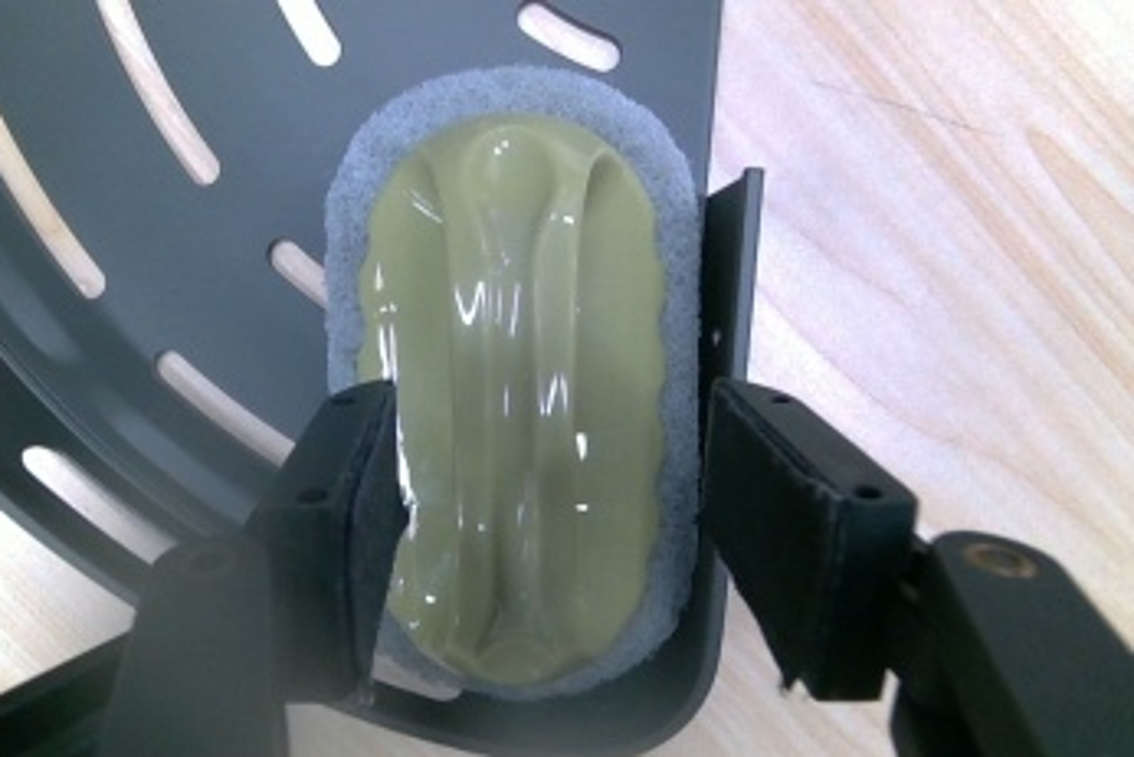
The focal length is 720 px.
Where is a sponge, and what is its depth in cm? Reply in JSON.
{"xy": [519, 394], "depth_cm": 11.5}
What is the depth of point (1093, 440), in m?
0.176
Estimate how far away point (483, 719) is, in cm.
15.7
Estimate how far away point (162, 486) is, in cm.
18.1
